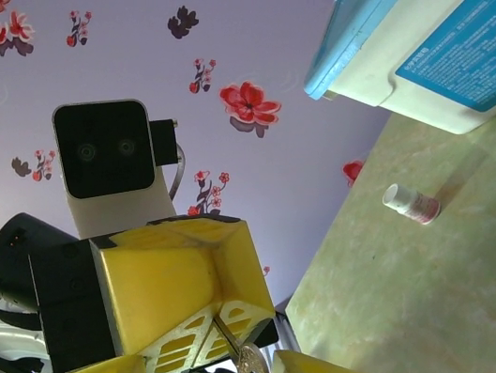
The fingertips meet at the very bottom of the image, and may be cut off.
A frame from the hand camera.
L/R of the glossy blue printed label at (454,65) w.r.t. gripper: right
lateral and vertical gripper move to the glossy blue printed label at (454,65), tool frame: 8.8 inches to the right, 2.6 inches up
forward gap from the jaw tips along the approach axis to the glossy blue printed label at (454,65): 11.2 inches
